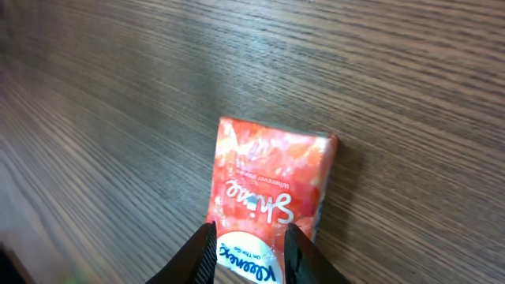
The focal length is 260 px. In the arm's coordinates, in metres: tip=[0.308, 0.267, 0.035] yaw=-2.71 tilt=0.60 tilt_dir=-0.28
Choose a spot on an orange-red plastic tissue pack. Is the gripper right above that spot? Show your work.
Orange-red plastic tissue pack: at (272, 162)
Spot straight below the gripper: (265, 222)
Offset right in the picture: about 0.002 m
Offset up in the picture: about 0.026 m
Picture right, in the arm's axes = (cos(yaw), sin(yaw)) = (cos(-2.71), sin(-2.71)) = (-0.908, -0.418)
Picture up, in the arm's axes = (-sin(yaw), cos(yaw)) = (0.418, -0.908)
Move = offset right * picture right + offset up * picture up = 0.002 * (-0.908, -0.418) + 0.026 * (0.418, -0.908) = (0.009, -0.024) m
Goal = tip + move = (0.308, 0.267) + (0.009, -0.024) = (0.317, 0.243) m
Length of the move = sqrt(0.009^2 + (-0.024)^2) = 0.026 m
Lined up (within 0.02 m)? 0.026 >= 0.02, so no
